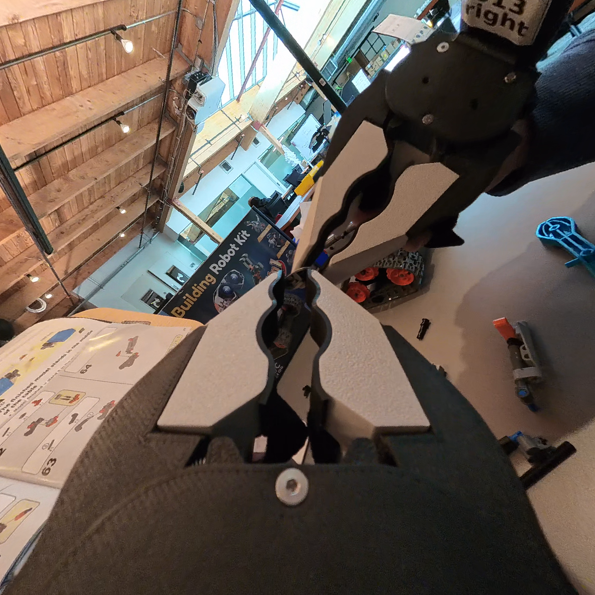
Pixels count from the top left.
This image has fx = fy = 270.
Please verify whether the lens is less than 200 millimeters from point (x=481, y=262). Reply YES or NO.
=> NO
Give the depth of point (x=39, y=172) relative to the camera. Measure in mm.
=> About 3575 millimeters
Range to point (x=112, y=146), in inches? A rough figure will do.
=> About 176 inches
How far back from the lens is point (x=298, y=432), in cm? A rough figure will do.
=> About 31 centimeters
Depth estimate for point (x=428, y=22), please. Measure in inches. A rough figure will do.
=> About 80 inches
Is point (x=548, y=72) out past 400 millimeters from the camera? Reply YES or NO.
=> NO
